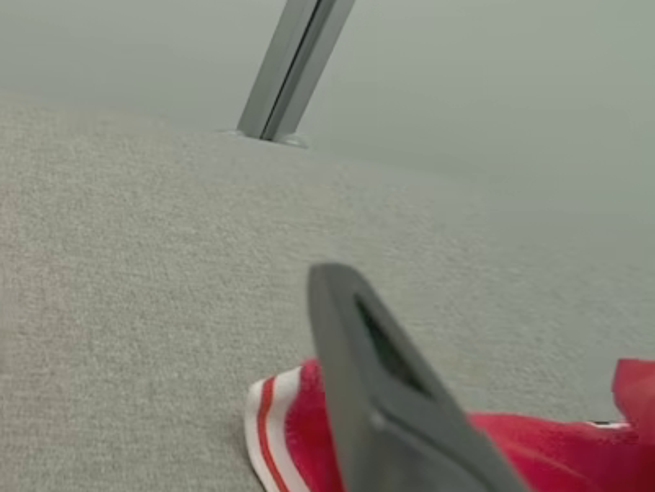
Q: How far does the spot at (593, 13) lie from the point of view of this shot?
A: Around 31.9 inches
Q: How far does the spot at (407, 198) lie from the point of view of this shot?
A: Around 19.1 inches
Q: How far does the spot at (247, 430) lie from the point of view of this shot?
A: Around 10.6 inches
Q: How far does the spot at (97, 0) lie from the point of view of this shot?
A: Around 25.7 inches
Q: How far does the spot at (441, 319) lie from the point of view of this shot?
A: Around 15.0 inches
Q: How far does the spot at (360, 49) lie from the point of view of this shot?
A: Around 30.4 inches
